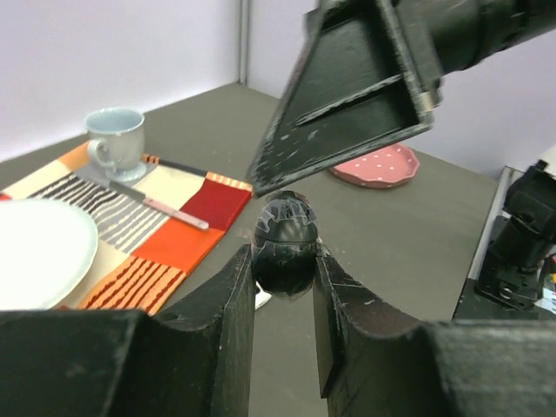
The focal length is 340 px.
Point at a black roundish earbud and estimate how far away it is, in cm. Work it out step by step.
Pixel: (287, 232)
Opposite edges: (281, 297), (287, 191)
Apparent size = √((287 - 281)² + (297 - 191)²) = 106 px
Actual size ≈ 4.0 cm
Depth = focal length · actual size / apparent size = 340 · 4.0 / 106 = 12.8 cm
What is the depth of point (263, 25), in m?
0.891
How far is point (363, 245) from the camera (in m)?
0.497
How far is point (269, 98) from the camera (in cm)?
89.1
